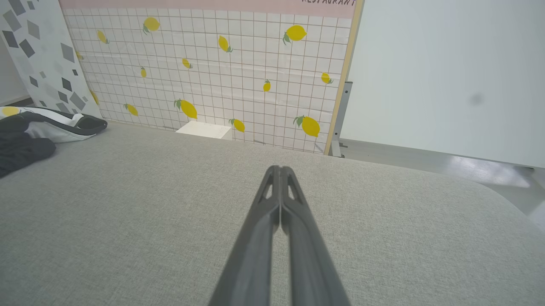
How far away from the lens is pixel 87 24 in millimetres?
862

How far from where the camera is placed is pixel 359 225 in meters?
0.278

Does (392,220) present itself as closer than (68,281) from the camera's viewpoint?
No

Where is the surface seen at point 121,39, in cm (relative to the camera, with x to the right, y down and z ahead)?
(-64.2, -48.4, 86.6)

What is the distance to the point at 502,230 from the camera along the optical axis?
0.958 feet

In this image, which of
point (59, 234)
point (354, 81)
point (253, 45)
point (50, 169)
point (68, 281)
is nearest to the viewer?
point (68, 281)

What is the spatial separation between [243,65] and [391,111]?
674 millimetres

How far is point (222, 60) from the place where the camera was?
822mm

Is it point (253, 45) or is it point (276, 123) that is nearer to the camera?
point (253, 45)

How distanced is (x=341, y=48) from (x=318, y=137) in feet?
1.136

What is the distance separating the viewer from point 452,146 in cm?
94.5

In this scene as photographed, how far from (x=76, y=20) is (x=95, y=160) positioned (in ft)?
3.062

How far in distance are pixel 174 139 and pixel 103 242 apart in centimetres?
25.1

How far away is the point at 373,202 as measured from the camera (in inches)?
12.52

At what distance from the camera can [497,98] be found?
0.804 meters

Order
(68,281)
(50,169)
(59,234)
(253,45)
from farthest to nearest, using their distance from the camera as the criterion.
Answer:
1. (253,45)
2. (50,169)
3. (59,234)
4. (68,281)

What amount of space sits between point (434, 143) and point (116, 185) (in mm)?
1188

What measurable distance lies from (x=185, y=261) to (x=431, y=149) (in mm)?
1141

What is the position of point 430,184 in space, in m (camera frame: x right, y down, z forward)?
(0.287, 0.058, 0.373)

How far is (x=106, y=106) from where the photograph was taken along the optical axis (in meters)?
1.084

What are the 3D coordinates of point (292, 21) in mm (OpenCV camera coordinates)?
(68, -443, 699)

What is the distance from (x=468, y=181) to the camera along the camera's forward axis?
1.306 feet
